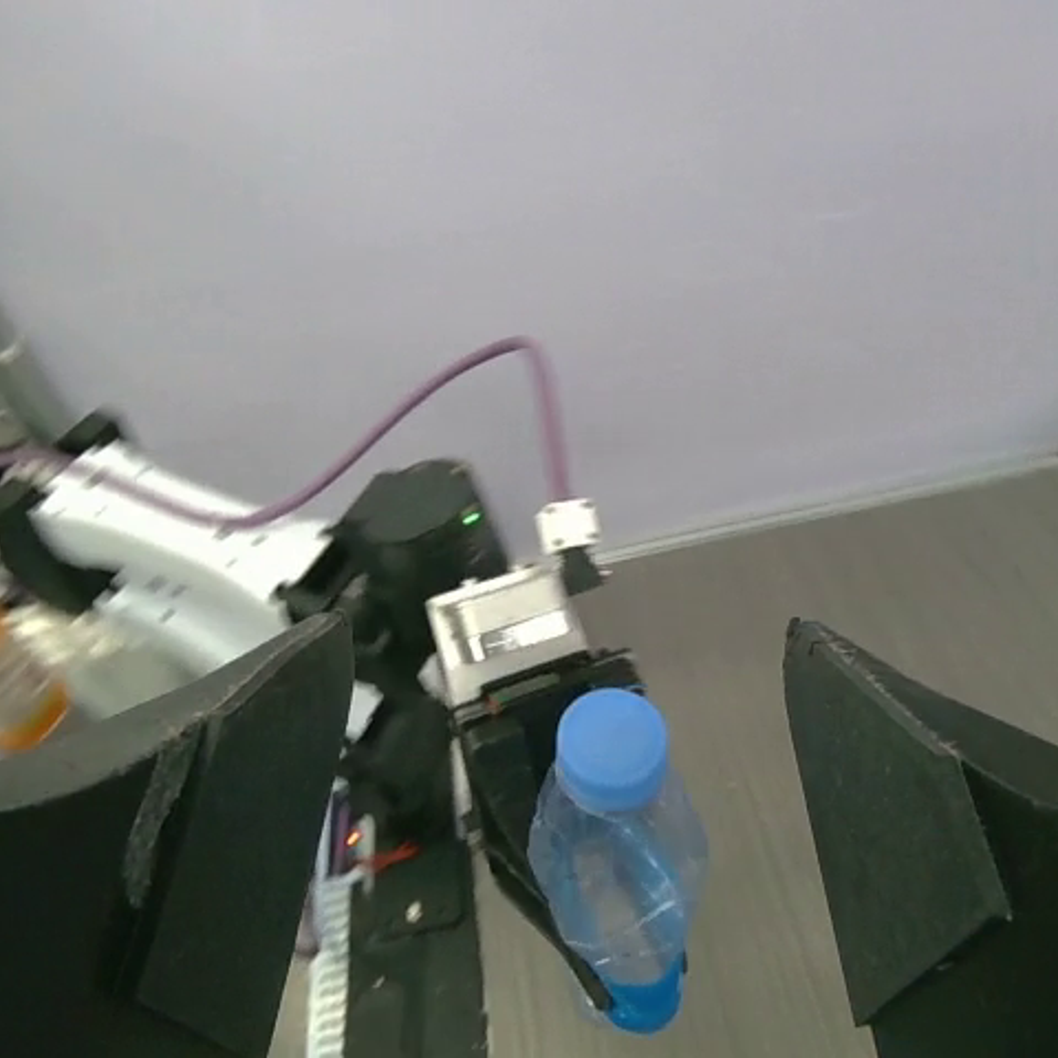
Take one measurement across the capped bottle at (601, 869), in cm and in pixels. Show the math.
Actual size ≈ 6.0 cm
Edges: (541, 891), (705, 832)
Size in pixels = √((705 - 541)² + (891 - 832)²) = 174 px
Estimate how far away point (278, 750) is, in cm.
11.3
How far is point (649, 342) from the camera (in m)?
0.804
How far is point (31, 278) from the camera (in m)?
0.673
